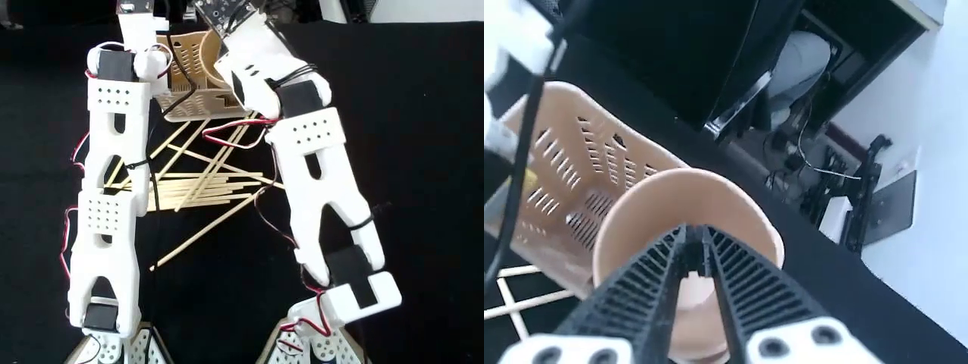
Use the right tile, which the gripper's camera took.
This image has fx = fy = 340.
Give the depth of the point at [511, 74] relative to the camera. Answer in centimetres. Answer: 35.3 cm
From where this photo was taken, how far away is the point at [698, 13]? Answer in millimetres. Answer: 459 mm
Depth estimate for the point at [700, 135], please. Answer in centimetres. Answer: 42.3 cm
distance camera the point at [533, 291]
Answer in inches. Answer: 10.6 in
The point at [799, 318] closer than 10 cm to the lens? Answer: yes
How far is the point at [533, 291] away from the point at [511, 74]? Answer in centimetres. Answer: 22.2 cm
